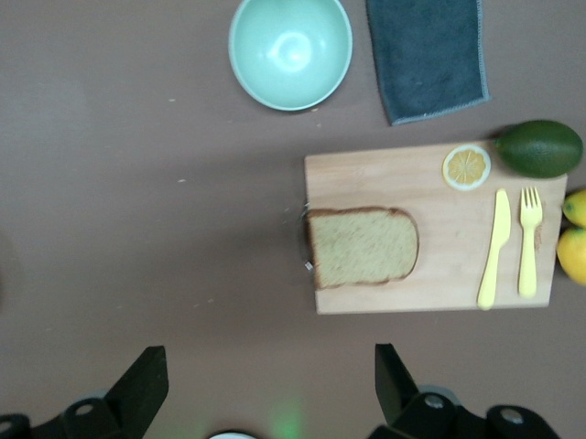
Give the depth of point (x=526, y=34) relative to the camera.
Answer:
Approx. 15.9 inches
What depth does the camera see point (x=113, y=371) at?
Answer:
Approx. 24.3 inches
Which one is farther, camera-wise: point (x=380, y=37) or point (x=200, y=345)?
Answer:
Point (x=200, y=345)
What's the camera's distance to point (x=523, y=391)?
Answer:
Approx. 21.9 inches
